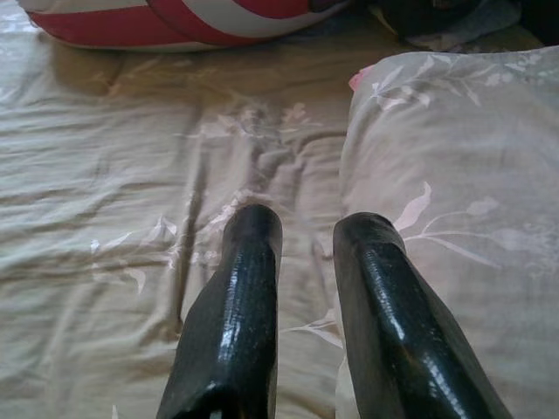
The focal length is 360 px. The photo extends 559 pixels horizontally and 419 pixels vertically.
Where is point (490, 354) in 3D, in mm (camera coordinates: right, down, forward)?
(143, 99, 238)

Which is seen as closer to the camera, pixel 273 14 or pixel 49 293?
pixel 49 293

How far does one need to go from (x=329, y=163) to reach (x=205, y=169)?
176mm

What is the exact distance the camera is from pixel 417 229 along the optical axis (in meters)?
0.302

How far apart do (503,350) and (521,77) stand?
0.319 meters

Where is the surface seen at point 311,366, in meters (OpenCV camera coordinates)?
(0.028, 0.150, 0.335)

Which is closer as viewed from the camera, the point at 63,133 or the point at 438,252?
the point at 438,252

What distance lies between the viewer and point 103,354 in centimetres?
34.9

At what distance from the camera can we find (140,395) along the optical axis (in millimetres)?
328

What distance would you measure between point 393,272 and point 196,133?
0.515 meters

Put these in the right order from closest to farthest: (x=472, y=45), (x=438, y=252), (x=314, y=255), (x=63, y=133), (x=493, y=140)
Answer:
(x=438, y=252)
(x=493, y=140)
(x=314, y=255)
(x=63, y=133)
(x=472, y=45)

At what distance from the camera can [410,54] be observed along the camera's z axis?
0.452m

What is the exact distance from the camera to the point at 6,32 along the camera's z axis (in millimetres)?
705

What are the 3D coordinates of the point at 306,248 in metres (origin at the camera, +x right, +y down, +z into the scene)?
(0.029, 0.046, 0.420)

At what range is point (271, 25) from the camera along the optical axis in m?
0.588

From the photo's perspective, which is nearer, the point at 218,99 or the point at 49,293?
the point at 49,293

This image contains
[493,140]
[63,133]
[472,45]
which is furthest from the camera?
[472,45]

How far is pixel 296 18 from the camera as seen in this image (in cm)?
59.1

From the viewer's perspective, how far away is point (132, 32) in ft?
1.912

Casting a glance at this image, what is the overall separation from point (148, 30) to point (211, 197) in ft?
1.083

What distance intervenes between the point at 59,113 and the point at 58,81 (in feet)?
0.300

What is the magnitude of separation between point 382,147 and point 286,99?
246 millimetres

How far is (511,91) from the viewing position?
0.387 meters
